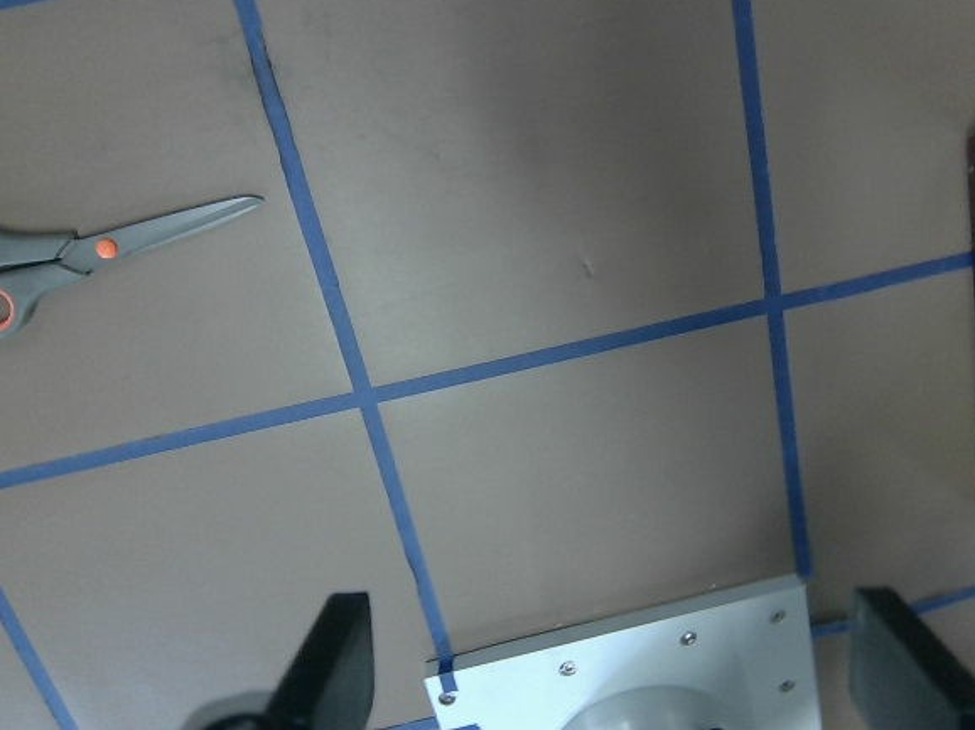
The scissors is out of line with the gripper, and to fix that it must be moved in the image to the right.
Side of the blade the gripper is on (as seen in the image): right
